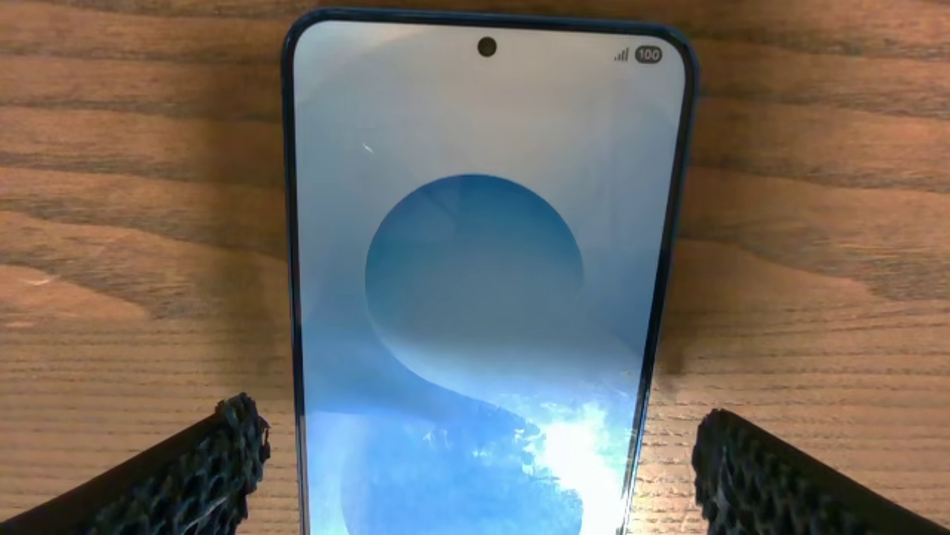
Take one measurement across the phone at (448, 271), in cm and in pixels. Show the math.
True size ≈ 7.5 cm
Endpoints: (291, 271), (667, 271)
Apparent size = 667 - 291 = 376 px
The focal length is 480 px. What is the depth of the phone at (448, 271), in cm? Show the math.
Depth = focal length * true size / apparent size = 480 * 7.5 / 376 = 9.6 cm
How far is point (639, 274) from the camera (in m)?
0.094
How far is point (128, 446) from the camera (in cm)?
11.8
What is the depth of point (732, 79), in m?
0.093
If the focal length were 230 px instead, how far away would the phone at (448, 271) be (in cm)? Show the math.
Depth = focal length * true size / apparent size = 230 * 7.5 / 376 = 4.6 cm
